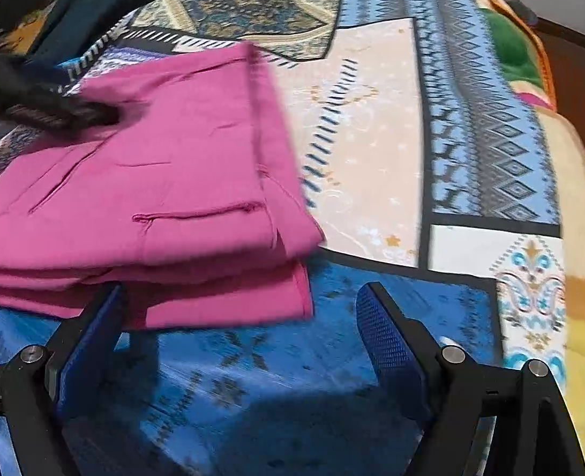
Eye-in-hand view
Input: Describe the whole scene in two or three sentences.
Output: A piece of bright pink cloth is bunched and folded on the left side of a patchwork cover with blue, cream and dark patches and small printed motifs. Two dark gripper fingers reach in from the bottom, and a blurry dark object is at the left edge near the cloth. More colourful fabric is visible along the right side.
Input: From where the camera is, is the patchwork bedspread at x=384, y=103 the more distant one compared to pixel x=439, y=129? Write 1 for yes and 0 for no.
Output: 1
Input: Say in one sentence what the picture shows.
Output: A folded piece of bright pink fabric lies on a patchwork bedspread, with dark gripper fingers at the bottom of the view.
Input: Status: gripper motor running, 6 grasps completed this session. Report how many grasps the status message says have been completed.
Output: 6 grasps
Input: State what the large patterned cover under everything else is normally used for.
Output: Covering a bed
